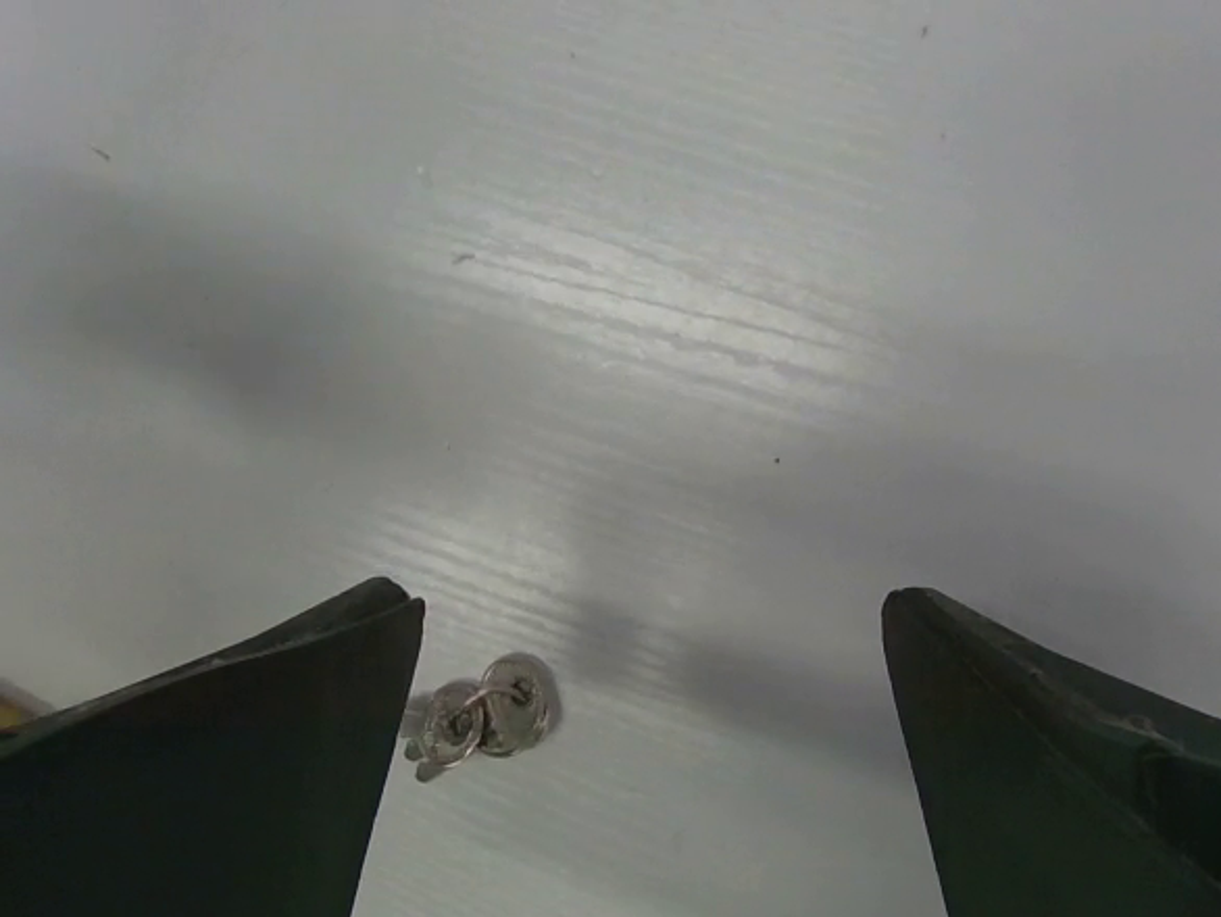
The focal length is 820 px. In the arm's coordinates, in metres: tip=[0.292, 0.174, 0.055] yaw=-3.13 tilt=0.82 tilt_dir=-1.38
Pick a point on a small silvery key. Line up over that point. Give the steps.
Small silvery key: at (484, 711)
Where the gripper would land: (687, 559)
Offset right in the picture ~ -0.050 m
Offset up in the picture ~ -0.039 m
Picture right, in the arm's axes = (cos(yaw), sin(yaw)) = (cos(-3.13), sin(-3.13)) = (-1.000, -0.012)
Picture up, in the arm's axes = (-sin(yaw), cos(yaw)) = (0.012, -1.000)
Move = offset right * picture right + offset up * picture up = -0.050 * (-1.000, -0.012) + (-0.039) * (0.012, -1.000) = (0.050, 0.040) m
New position = tip + move = (0.292, 0.174) + (0.050, 0.040) = (0.342, 0.214) m
Length of the move = sqrt(0.050**2 + 0.040**2) = 0.064 m
Lined up already (within 0.02 m)? 0.064 >= 0.02, so no
